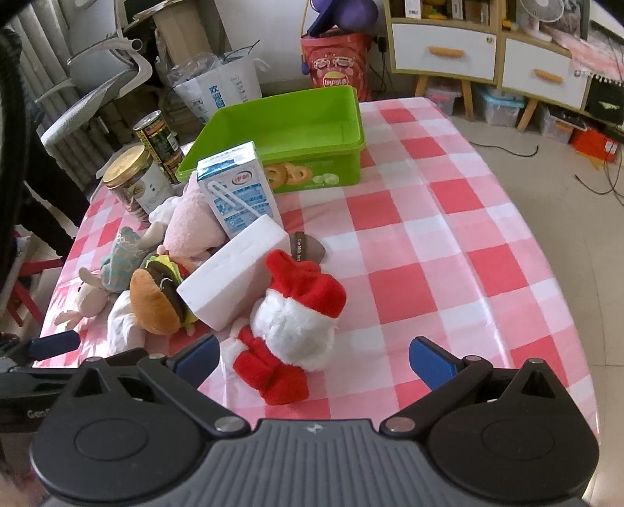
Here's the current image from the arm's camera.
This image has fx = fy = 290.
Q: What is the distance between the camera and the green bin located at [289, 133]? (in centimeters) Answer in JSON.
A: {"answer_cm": 46.6}
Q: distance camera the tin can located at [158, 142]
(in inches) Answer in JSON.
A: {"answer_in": 15.2}
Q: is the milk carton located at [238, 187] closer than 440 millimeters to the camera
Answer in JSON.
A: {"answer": true}
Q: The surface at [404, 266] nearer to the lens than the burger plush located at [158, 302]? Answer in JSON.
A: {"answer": false}
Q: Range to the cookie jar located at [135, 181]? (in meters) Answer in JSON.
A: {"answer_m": 0.340}
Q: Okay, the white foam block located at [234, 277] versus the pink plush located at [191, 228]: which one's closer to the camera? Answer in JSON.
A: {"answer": "white foam block"}
